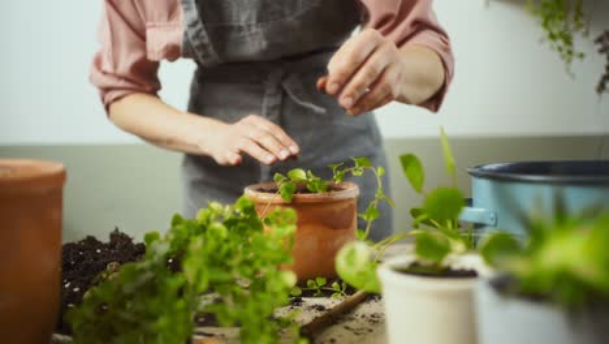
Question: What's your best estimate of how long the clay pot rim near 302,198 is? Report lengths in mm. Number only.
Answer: 150

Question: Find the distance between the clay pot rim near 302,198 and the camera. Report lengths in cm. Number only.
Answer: 124.1

